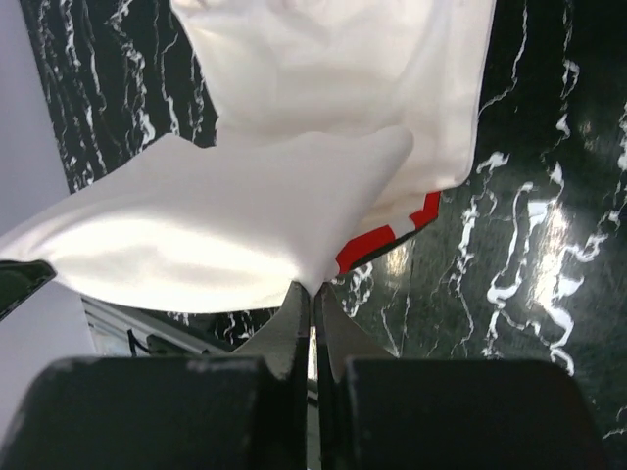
1. How far ahead along the tool axis is the white cloth located at (336, 95) from the TCP?
A: 0.12 m
B: 0.06 m
C: 0.21 m
D: 0.39 m
C
2. Which way should the end effector shift to line up with the white cloth located at (336, 95), left or right?
A: left
B: right
B
